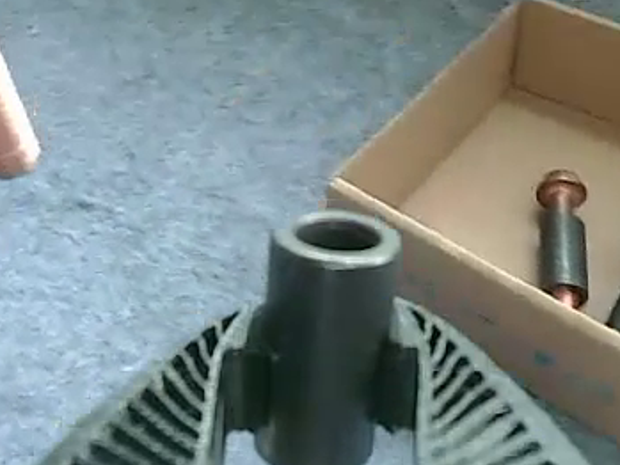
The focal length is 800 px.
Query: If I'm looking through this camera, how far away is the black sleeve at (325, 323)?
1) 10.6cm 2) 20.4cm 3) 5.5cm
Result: 1
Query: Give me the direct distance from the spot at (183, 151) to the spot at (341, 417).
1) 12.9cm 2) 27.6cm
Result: 2
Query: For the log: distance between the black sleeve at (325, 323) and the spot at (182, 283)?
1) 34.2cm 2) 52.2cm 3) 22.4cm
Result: 3
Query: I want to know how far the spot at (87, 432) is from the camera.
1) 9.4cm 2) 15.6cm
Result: 1
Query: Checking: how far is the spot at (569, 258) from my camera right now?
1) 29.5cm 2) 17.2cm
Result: 1
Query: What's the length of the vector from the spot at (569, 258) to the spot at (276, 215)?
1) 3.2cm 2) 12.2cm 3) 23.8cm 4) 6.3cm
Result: 2
